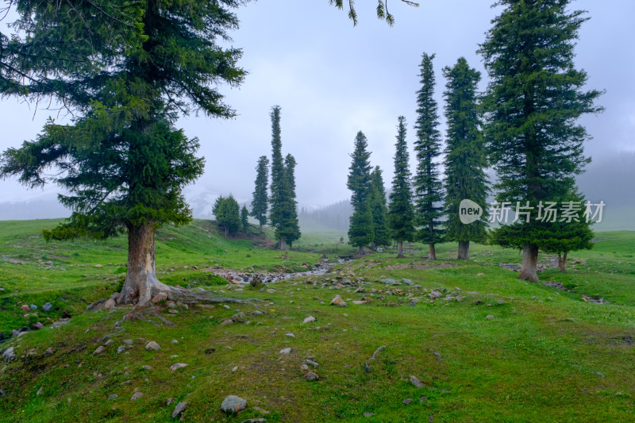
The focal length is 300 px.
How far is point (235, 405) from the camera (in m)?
4.582
